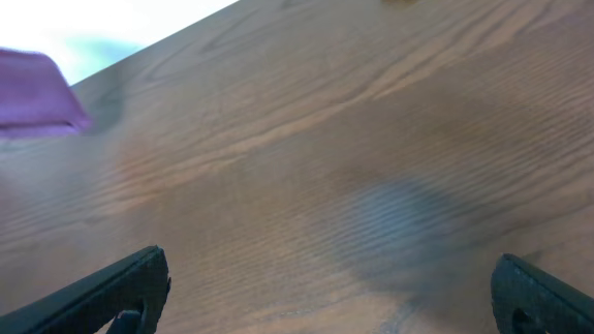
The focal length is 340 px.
hand lateral shift for the purple cloth seen at x=42, y=112 = left: 31.1 cm
the purple cloth seen at x=42, y=112 forward separation from the fingertips along the gripper's pointing direction = 27.4 cm
